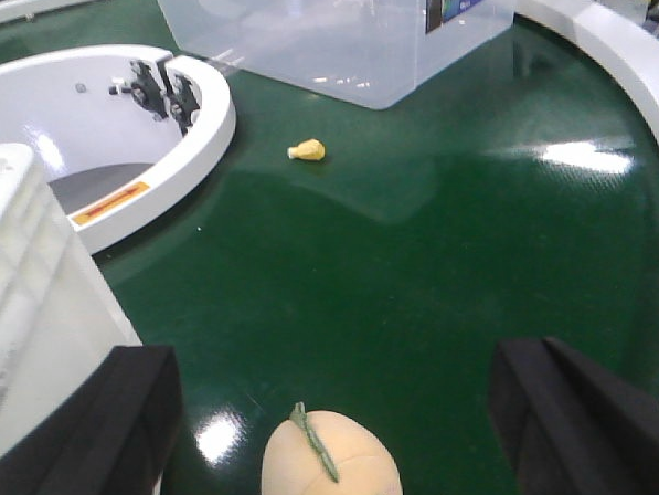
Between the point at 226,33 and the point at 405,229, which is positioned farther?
the point at 226,33

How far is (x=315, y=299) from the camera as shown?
0.48 m

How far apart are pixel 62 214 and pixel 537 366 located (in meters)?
0.30

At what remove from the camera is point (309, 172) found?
2.087 feet

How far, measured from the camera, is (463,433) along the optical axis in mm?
368

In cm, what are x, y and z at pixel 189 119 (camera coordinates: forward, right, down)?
(86.4, -22.1, -20.2)

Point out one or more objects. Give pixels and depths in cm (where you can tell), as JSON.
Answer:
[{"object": "clear plastic bin", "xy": [335, 33]}, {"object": "yellow plush", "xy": [329, 469], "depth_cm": 29.0}]

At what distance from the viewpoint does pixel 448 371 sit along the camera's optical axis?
405 millimetres

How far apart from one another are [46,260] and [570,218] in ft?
1.43

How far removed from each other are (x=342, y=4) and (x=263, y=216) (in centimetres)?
27.7

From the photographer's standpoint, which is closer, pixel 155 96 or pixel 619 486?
pixel 619 486

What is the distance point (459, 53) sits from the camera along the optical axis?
792 millimetres

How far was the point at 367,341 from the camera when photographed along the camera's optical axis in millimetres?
438

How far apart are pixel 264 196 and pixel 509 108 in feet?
1.06

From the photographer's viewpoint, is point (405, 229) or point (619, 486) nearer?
point (619, 486)

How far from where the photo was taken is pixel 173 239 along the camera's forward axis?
1.896 ft

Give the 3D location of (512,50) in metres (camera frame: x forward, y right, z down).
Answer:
(0.807, 0.271, -0.292)

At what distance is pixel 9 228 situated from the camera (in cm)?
27.3
